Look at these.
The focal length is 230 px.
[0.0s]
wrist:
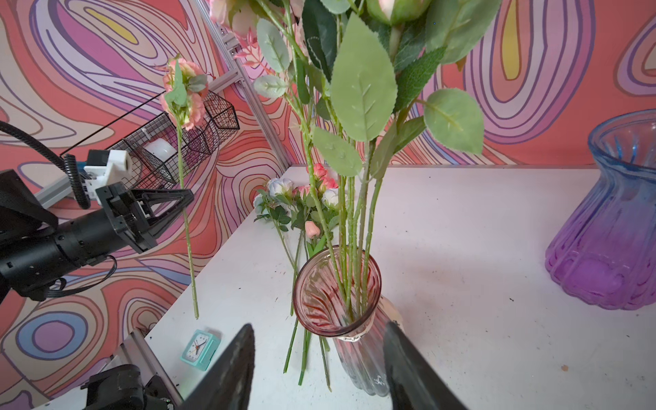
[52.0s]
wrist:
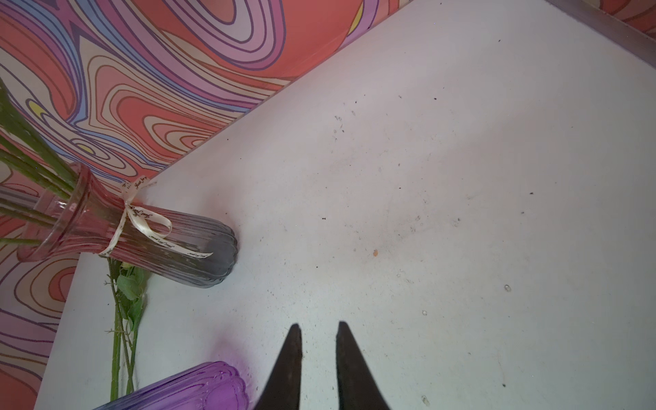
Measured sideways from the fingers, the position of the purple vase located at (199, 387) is 4.8 inches to the left.
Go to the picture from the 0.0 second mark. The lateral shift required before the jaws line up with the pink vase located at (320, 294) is 0.3 inches to the right.
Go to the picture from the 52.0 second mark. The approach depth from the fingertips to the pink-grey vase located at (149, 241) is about 6.5 inches.
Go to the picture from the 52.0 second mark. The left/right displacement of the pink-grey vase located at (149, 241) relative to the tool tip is 7.6 inches to the left.
